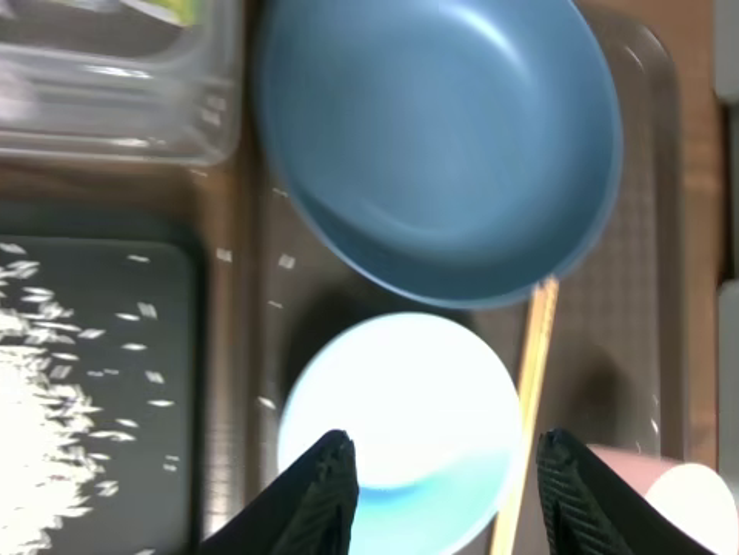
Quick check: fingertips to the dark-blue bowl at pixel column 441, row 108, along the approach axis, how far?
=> 24.5 cm.
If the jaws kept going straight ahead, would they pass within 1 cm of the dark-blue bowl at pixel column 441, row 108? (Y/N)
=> N.
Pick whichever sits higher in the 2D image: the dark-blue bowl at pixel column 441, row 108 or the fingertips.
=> The dark-blue bowl at pixel column 441, row 108.
